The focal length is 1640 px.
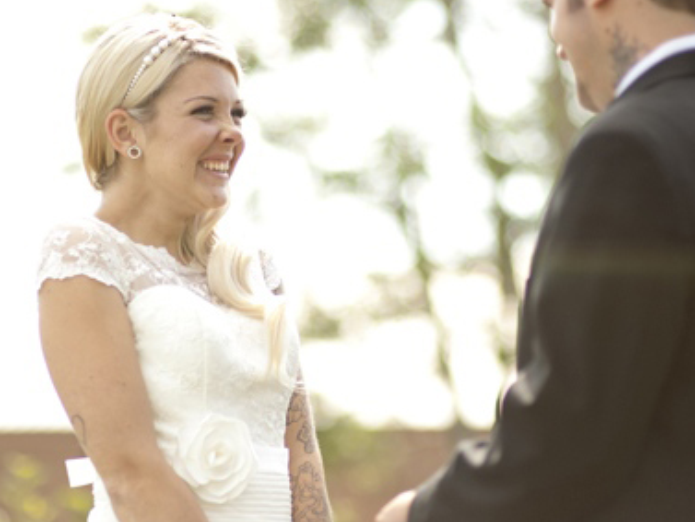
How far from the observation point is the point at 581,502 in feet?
8.62

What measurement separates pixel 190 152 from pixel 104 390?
0.61 m

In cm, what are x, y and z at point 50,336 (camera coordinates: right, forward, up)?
(-65, 357, -17)

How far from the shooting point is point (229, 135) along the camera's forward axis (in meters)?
3.80

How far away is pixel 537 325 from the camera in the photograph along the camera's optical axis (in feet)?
8.63

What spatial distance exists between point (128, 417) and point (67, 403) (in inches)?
6.2

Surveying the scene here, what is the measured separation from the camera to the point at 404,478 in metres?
17.3

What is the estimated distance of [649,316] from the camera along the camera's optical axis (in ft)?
8.39

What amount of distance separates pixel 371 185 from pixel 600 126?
13.5m

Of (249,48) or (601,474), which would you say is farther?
(249,48)

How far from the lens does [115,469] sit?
351 cm

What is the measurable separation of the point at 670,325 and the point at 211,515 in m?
1.44

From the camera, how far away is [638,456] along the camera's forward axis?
2632mm

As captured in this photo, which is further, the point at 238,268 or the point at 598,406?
the point at 238,268

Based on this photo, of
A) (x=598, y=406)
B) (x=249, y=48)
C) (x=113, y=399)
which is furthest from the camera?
(x=249, y=48)

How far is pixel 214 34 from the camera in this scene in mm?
3989

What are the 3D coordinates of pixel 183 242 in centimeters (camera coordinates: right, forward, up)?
(-39, 392, 4)

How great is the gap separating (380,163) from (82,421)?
12744mm

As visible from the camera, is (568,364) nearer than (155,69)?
Yes

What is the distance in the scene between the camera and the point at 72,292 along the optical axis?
356 cm

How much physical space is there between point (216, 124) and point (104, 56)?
0.31 meters

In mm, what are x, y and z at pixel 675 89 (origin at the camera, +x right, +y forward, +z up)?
(544, 2723, 284)

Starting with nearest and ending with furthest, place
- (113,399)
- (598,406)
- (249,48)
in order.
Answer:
(598,406) → (113,399) → (249,48)
